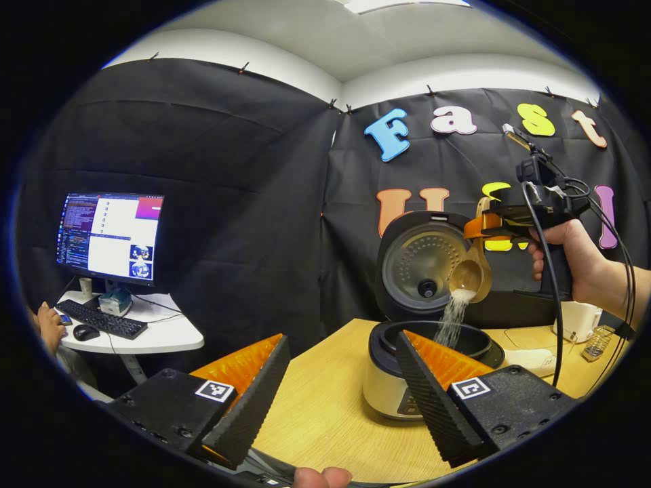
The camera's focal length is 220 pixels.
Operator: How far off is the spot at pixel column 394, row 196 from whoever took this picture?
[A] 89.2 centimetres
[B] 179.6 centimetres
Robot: A
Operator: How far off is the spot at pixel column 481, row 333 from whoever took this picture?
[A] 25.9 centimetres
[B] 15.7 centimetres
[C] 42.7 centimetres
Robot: A
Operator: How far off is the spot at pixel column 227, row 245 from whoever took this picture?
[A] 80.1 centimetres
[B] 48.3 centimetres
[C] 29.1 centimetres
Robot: A
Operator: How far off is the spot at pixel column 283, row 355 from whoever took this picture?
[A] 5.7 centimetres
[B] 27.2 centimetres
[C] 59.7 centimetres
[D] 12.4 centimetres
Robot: D
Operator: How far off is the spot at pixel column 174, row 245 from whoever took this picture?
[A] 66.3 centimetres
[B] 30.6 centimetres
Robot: A
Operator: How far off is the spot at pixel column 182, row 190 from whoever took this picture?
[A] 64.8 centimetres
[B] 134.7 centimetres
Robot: A
